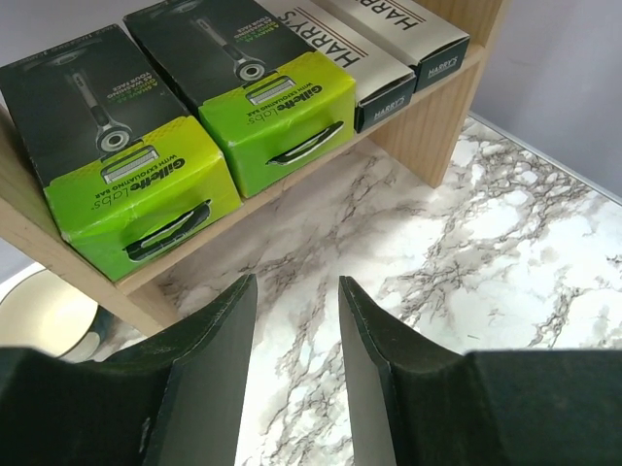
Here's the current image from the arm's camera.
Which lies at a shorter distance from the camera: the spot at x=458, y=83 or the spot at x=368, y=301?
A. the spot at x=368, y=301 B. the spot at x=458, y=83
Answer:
A
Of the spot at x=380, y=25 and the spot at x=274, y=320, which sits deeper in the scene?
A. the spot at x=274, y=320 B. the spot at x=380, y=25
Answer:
A
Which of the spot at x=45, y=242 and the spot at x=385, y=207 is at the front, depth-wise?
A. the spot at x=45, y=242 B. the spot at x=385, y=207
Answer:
A
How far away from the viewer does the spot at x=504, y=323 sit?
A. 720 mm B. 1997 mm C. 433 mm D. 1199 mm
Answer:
C
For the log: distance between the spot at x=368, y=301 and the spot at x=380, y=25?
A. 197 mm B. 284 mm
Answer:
B
